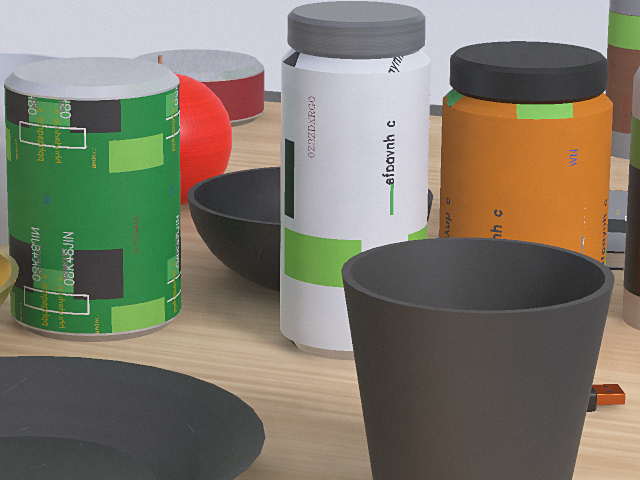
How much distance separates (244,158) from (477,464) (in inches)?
22.61

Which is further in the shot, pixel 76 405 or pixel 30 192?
pixel 30 192

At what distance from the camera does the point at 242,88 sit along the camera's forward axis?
1345mm

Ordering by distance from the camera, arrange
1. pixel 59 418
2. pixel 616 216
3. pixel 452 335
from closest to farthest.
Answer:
1. pixel 452 335
2. pixel 59 418
3. pixel 616 216

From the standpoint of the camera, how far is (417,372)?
70.9cm

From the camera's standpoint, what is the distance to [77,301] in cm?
93.1

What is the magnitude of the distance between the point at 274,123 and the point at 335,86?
479 mm

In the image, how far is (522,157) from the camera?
90.3 centimetres

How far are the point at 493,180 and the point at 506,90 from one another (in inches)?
1.48

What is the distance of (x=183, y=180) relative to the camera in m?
1.133

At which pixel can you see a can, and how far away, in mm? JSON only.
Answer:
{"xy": [94, 197], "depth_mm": 920}

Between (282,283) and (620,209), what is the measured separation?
10.38 inches

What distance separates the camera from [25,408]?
82.9 cm

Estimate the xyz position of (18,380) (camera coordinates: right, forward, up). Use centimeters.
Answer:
(-11.4, 83.9, -5.3)

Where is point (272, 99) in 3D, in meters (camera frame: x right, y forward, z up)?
(-0.124, 5.808, 0.367)

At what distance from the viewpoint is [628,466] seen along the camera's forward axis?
2.642 feet

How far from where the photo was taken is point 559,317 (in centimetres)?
70.2

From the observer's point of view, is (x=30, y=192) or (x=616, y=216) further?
(x=616, y=216)
